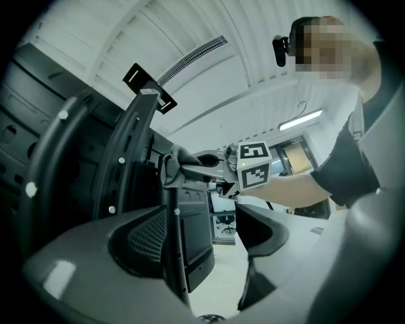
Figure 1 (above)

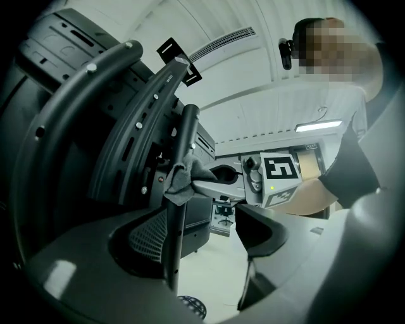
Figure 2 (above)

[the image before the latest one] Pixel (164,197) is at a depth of 0.2 m.
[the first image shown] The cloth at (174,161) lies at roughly 0.2 m from the camera.
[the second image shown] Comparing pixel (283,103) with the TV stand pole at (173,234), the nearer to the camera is the TV stand pole at (173,234).
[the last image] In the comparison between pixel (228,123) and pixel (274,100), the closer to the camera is pixel (274,100).
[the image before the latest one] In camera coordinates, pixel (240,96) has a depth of 1.3 m.
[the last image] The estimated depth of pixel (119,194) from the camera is 0.1 m.
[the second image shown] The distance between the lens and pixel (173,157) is 0.2 m.
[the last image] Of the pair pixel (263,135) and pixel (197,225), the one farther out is pixel (263,135).
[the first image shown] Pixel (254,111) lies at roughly 1.7 m from the camera.
